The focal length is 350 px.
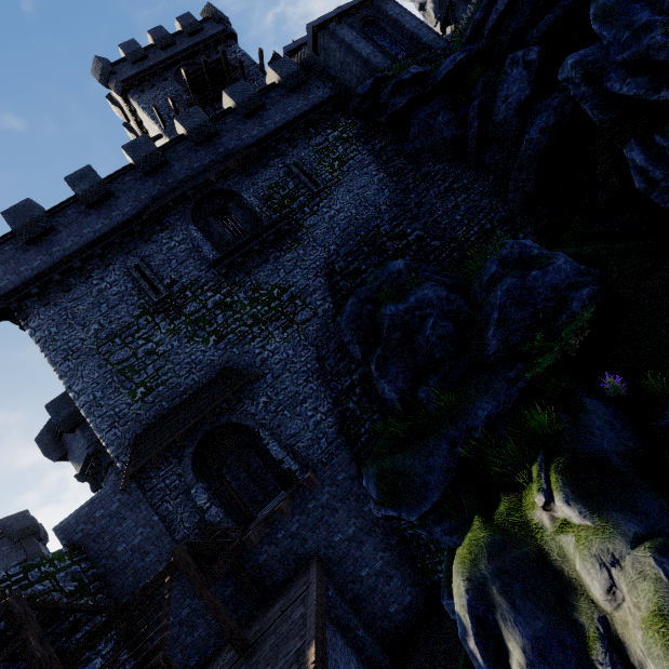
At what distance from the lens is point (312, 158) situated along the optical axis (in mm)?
18350

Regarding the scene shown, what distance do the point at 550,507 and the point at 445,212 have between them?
14.0 meters

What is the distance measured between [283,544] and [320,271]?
11.4m

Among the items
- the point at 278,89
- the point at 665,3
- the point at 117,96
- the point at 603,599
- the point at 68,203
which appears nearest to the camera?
the point at 603,599

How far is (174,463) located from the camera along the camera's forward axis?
13.5m

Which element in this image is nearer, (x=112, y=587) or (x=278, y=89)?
(x=112, y=587)

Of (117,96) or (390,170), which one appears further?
(117,96)

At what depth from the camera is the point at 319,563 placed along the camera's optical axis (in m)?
11.8

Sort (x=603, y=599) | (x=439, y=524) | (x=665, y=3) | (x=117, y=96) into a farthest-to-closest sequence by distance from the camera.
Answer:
(x=117, y=96) → (x=665, y=3) → (x=439, y=524) → (x=603, y=599)

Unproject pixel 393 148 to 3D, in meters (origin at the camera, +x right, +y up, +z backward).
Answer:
(3.21, 10.01, -18.64)

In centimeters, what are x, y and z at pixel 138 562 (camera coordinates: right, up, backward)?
(-699, -815, -1239)

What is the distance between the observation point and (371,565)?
12.6 m

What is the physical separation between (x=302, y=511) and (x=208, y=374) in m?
6.68

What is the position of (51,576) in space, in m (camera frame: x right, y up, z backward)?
(-8.67, -7.42, -10.64)

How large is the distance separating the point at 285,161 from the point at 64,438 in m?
19.2

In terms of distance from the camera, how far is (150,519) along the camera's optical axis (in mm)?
12815

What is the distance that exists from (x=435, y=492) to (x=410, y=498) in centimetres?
71

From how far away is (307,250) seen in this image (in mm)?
16671

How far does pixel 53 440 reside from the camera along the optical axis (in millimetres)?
19387

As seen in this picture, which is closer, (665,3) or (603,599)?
(603,599)

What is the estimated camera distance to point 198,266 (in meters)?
16.2

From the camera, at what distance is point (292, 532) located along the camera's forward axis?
1288cm

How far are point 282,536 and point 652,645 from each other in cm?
1074
